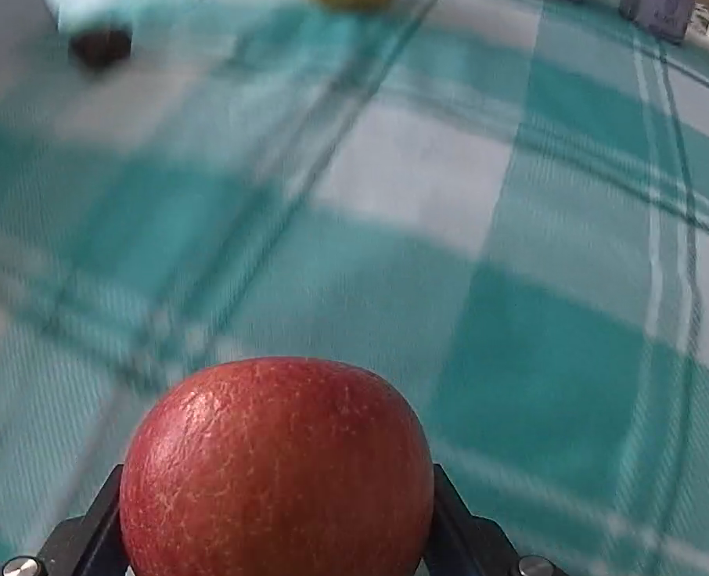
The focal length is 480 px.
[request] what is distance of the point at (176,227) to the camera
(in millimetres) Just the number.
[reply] 190
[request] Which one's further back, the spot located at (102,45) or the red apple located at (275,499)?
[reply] spot located at (102,45)
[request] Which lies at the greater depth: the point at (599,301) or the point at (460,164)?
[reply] point at (460,164)
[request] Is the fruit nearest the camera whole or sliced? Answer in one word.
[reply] Whole
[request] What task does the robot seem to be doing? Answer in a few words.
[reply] Picking up a red apple
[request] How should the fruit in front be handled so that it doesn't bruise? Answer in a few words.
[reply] With a gentle, steady grip
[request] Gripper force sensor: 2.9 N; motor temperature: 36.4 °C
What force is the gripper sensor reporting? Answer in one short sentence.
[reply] The gripper force sensor reads 2.9 N.
